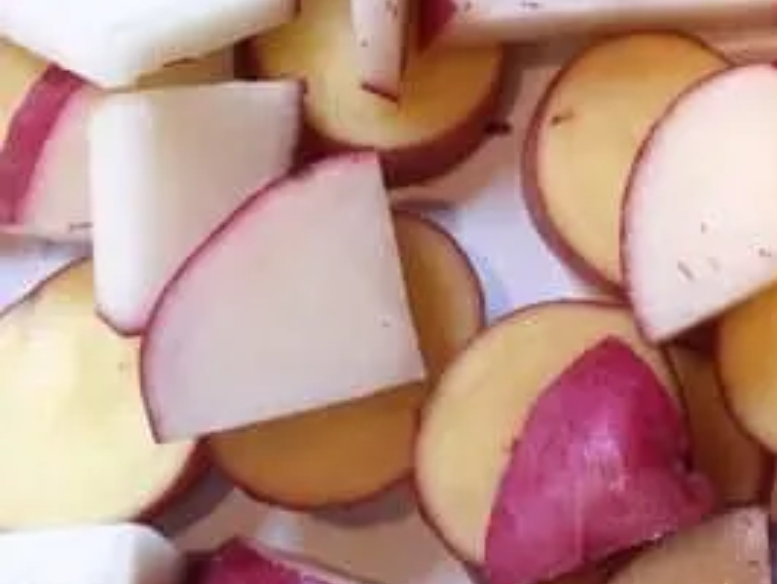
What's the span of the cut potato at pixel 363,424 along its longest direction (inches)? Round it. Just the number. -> 2
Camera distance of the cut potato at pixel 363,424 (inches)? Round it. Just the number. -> 23
